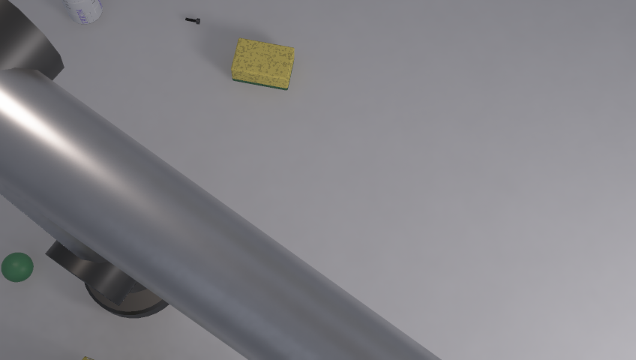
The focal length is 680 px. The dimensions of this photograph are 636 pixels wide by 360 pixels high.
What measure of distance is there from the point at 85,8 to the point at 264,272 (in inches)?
28.88

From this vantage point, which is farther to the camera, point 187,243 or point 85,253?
point 85,253

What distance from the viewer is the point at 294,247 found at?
37.56 inches

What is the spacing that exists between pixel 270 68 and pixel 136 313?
0.398 metres

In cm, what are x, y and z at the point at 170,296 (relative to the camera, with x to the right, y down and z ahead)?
(-9.8, 7.7, 44.8)

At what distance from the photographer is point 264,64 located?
39.82 inches

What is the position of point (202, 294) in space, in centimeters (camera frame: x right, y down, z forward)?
(-7.5, 7.4, 43.8)

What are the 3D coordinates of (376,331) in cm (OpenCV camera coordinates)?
(4.0, 10.2, 45.7)

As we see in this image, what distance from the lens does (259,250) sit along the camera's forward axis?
1.479 ft

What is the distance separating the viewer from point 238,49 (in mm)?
1018

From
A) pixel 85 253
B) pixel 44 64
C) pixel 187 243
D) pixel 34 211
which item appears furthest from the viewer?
pixel 85 253

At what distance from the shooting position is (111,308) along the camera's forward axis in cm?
87.7

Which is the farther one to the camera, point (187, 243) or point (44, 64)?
point (44, 64)

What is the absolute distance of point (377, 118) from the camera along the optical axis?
3.380 feet

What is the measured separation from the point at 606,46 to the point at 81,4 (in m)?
0.826

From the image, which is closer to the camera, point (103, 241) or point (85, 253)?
point (103, 241)

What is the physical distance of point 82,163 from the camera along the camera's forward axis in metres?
0.433

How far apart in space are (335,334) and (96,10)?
78.6 centimetres

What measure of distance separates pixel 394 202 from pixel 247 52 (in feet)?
1.030

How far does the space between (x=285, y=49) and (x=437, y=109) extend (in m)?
0.250

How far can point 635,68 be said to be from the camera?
108.5 cm

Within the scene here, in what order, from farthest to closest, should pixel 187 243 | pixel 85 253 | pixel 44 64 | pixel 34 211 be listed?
pixel 85 253 → pixel 34 211 → pixel 44 64 → pixel 187 243

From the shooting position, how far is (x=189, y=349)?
0.898m
